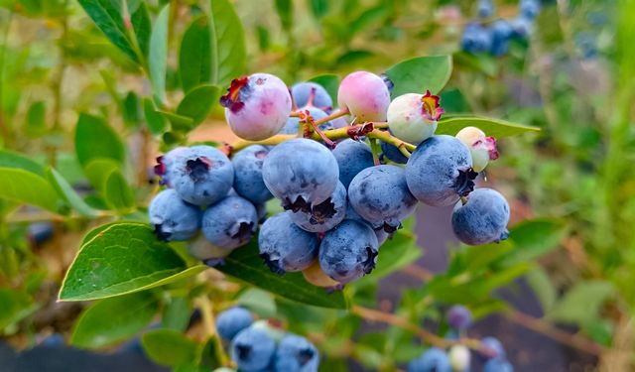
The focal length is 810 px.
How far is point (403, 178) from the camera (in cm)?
17.8
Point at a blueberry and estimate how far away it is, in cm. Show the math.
Position in the image: (301, 174)
Edges: (262, 167), (337, 181)
Size in the image = √((337 − 262)² + (181 − 167)²) = 76 px
True size ≈ 1.6 cm
Distance from the camera = focal length × true size ÷ size in the image = 810 × 1.6 ÷ 76 = 17.1 cm
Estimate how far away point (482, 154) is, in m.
0.18
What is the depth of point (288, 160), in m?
0.17
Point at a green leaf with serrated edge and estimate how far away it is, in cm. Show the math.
Position in the image: (122, 264)
Edges: (65, 276), (205, 266)
Size in the image = √((205 − 65)² + (276 − 266)²) = 140 px
True size ≈ 3.3 cm
Distance from the camera = focal length × true size ÷ size in the image = 810 × 3.3 ÷ 140 = 19.1 cm
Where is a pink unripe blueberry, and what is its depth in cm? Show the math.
Position in the image: (257, 106)
Edges: (229, 125), (286, 85)
Size in the image = √((286 − 229)² + (125 − 85)²) = 70 px
True size ≈ 1.5 cm
Distance from the camera = focal length × true size ÷ size in the image = 810 × 1.5 ÷ 70 = 17.4 cm
